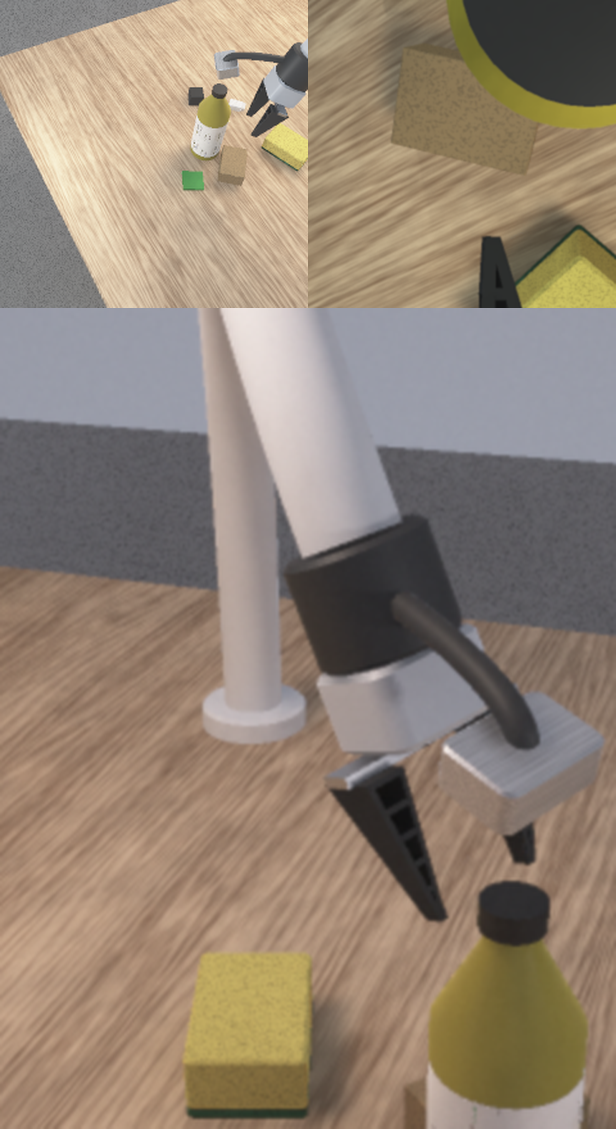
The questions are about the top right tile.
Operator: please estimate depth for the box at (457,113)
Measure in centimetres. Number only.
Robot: 23.0
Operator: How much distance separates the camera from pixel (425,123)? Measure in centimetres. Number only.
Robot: 23.7
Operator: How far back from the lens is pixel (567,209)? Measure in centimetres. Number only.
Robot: 27.1
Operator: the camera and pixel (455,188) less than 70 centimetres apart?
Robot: yes
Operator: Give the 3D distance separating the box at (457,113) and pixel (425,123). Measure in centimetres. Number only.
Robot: 1.9
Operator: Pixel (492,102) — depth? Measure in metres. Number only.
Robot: 0.224
